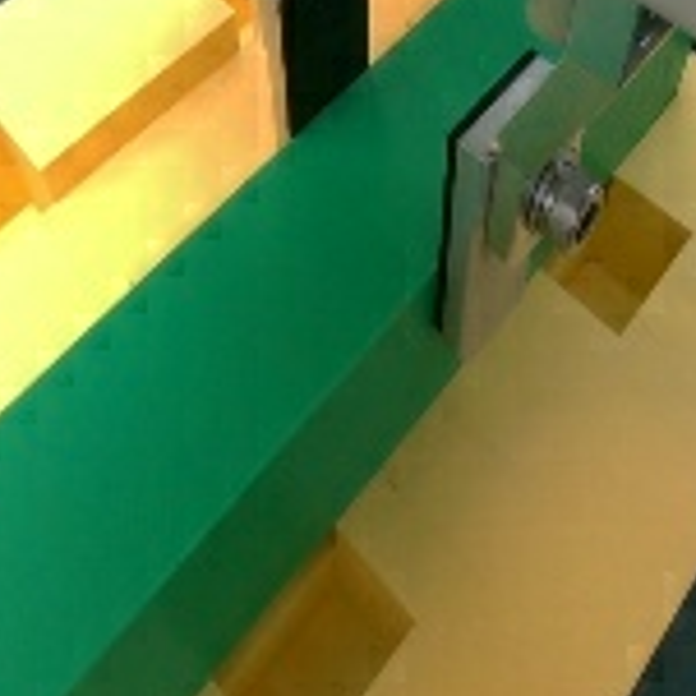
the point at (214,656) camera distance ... 12.8 cm.
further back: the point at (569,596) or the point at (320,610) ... The point at (320,610).
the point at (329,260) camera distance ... 12.8 cm.
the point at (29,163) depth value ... 20.0 cm.
